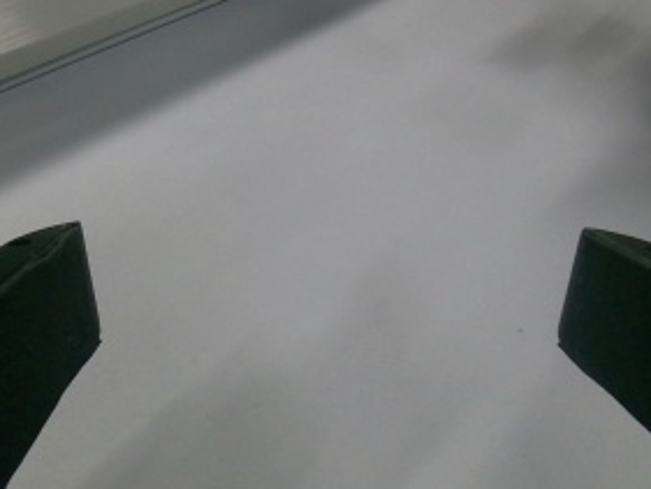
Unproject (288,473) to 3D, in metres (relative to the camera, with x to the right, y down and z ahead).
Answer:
(-0.010, 0.058, 0.126)

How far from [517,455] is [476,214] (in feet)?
0.284

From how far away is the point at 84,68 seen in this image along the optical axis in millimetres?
205

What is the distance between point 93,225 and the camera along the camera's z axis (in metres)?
0.160

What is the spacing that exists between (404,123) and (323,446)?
0.138 meters

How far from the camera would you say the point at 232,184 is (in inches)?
7.11

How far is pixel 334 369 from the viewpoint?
0.475 ft

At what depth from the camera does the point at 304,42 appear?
24.0 cm

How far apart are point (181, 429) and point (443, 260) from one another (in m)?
0.101

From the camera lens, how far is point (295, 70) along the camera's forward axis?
22.6cm

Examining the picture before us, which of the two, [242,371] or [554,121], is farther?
[554,121]

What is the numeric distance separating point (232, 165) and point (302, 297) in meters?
0.061

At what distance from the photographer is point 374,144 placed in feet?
0.674

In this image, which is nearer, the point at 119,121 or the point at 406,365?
the point at 406,365

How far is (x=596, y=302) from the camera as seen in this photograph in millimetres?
88

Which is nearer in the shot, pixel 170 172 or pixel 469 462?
pixel 469 462

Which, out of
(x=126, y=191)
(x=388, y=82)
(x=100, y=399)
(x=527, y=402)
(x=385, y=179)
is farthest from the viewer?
(x=388, y=82)

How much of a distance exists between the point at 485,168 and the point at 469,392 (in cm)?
9.8

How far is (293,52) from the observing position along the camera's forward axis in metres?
0.234

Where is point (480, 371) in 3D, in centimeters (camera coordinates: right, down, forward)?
(4.6, 3.8, 15.2)

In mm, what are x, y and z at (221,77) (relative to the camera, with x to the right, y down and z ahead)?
(-45, -72, 215)

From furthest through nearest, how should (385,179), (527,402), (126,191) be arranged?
(385,179) → (126,191) → (527,402)

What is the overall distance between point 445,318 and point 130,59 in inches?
6.62
